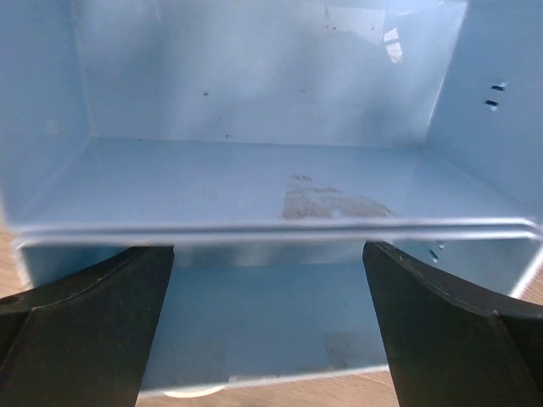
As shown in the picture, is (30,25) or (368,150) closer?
(30,25)

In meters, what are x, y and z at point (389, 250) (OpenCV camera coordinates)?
(0.043, 0.017, 0.121)

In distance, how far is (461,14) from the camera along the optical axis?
14.6 cm

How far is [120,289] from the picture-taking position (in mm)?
99

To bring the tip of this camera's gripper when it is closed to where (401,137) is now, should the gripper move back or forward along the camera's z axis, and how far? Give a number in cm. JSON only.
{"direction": "forward", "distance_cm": 2.1}

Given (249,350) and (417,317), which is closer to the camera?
(417,317)

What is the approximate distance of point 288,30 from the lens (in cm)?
13.6

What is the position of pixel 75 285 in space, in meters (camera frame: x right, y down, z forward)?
(-0.052, 0.021, 0.086)

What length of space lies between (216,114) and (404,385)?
12.5 cm

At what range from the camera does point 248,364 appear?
13.5 centimetres

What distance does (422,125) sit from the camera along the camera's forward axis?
0.169 meters

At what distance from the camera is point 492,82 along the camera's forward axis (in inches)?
5.17

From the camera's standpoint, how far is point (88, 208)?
9.2 centimetres

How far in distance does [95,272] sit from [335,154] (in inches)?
4.21

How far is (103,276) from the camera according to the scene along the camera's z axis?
93mm

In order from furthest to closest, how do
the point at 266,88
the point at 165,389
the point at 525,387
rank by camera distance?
the point at 266,88 > the point at 165,389 > the point at 525,387

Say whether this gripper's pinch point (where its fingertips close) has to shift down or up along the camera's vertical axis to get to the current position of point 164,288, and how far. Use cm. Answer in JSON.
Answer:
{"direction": "down", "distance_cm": 1.8}

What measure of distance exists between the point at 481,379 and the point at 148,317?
10.4cm

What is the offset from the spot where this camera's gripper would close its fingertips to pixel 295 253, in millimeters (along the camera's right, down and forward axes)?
(16, 11, 43)

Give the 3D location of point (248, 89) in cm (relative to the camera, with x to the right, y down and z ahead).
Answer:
(-1.1, -5.0, 14.4)

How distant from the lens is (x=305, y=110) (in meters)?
0.154

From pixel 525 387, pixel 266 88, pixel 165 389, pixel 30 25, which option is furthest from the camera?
pixel 266 88

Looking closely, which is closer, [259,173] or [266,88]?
[259,173]

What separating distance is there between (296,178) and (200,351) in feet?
0.269

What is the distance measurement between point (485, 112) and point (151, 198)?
133mm

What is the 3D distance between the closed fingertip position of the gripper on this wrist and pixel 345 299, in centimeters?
5.7

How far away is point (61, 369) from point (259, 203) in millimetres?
65
